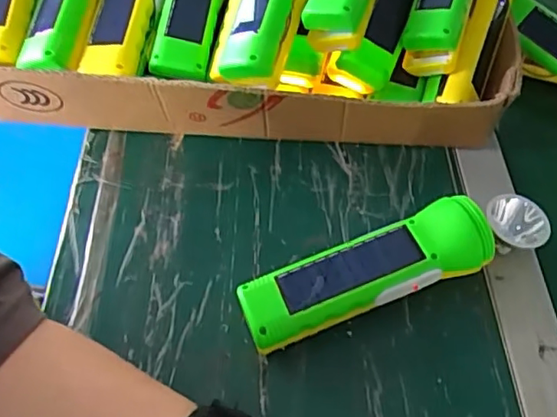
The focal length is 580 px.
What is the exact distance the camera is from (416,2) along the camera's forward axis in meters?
0.430

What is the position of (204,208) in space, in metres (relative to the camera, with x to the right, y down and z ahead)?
(-0.054, 0.000, 0.432)

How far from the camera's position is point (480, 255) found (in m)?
0.369

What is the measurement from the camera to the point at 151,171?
1.471 feet

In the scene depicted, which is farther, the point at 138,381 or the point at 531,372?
the point at 531,372

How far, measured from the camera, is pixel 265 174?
0.448 meters

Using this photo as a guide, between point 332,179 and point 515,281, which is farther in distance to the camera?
point 332,179

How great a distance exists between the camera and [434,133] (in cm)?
43.9

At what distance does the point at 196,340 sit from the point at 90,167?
6.54 inches

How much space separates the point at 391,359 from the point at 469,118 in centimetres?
18.7

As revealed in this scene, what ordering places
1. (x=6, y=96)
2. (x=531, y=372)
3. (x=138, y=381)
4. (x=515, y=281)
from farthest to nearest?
(x=6, y=96)
(x=515, y=281)
(x=531, y=372)
(x=138, y=381)

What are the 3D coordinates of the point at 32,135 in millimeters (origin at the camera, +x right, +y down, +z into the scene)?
(-736, -220, 1760)

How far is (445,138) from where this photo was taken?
447 mm

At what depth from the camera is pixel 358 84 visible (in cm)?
43.1

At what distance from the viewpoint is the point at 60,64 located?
1.332 feet

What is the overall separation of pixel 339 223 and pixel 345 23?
0.469 ft

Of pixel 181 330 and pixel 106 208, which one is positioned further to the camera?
pixel 106 208

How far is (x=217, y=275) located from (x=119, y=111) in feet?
0.493

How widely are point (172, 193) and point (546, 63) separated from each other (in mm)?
346

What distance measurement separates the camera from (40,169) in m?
1.812

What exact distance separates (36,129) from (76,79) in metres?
1.452

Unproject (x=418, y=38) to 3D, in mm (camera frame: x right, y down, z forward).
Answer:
(103, -125, 412)

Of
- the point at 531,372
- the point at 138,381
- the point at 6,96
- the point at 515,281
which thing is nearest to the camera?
the point at 138,381
